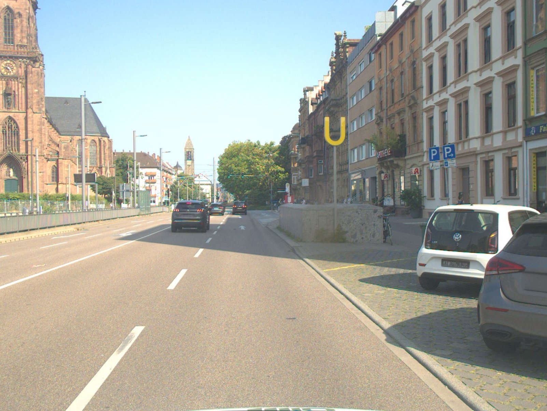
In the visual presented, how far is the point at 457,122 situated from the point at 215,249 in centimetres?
2146

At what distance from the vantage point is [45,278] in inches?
427

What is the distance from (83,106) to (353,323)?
120 feet

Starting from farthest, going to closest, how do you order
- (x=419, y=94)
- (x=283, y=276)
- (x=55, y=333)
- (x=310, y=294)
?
(x=419, y=94) > (x=283, y=276) > (x=310, y=294) > (x=55, y=333)

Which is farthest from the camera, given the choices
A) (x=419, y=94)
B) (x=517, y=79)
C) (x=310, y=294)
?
(x=419, y=94)

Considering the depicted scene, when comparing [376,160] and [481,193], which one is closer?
[481,193]

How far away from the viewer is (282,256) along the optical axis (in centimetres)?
1624

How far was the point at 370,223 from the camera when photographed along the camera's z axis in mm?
20841

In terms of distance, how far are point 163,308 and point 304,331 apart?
2342mm

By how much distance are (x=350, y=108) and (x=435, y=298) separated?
57.8 meters

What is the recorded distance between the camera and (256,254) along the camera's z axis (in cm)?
1668

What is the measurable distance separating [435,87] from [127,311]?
34.2 m

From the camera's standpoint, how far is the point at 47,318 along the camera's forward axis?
7297mm

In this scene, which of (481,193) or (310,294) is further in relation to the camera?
(481,193)

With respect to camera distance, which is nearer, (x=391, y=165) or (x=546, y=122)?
(x=546, y=122)

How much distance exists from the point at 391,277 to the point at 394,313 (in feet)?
11.5

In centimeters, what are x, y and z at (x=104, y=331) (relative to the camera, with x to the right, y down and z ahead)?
(-199, 141, 645)

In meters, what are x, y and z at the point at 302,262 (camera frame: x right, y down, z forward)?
(0.74, 1.40, 14.17)

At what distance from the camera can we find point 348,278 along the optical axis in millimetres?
11103

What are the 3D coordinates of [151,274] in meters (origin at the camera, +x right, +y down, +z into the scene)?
(-2.60, 1.40, 11.75)

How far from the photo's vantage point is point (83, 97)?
130 feet

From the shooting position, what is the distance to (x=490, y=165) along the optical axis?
3084 centimetres

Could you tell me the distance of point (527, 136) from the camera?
25919 mm
